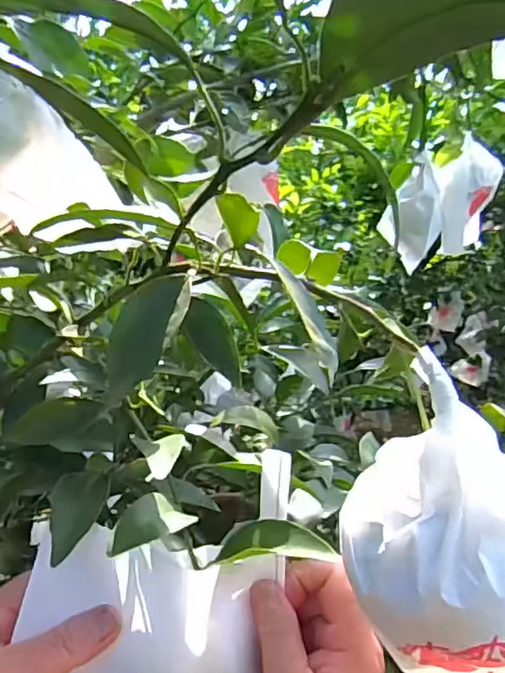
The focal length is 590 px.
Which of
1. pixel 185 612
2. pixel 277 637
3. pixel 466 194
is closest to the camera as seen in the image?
pixel 185 612

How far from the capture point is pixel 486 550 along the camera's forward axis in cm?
19.8

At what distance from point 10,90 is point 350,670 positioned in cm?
36.9

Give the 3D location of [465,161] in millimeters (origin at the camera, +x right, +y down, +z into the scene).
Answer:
(298, -245, 831)

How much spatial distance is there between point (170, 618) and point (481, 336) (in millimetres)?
2114

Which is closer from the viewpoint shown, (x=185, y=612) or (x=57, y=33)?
(x=185, y=612)

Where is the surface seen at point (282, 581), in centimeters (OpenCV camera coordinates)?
(1.5, 12.4, 29.4)

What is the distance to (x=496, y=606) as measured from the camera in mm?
196

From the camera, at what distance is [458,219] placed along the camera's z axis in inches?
32.96

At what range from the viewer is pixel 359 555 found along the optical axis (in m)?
0.214

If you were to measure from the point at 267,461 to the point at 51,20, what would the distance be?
0.351m

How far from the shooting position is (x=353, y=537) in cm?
21.9

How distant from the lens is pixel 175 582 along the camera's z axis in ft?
0.840

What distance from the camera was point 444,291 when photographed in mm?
1839

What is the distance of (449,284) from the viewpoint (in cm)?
182.6

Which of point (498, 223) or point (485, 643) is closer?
point (485, 643)

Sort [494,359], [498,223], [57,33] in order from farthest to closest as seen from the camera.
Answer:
[494,359] → [498,223] → [57,33]

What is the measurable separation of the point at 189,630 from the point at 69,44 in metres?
0.403

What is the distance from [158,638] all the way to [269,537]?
0.216 ft

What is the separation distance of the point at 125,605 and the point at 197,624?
3.8cm

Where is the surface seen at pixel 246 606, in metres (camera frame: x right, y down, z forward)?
(-0.003, 0.135, 0.291)

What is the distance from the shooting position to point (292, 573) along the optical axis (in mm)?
301
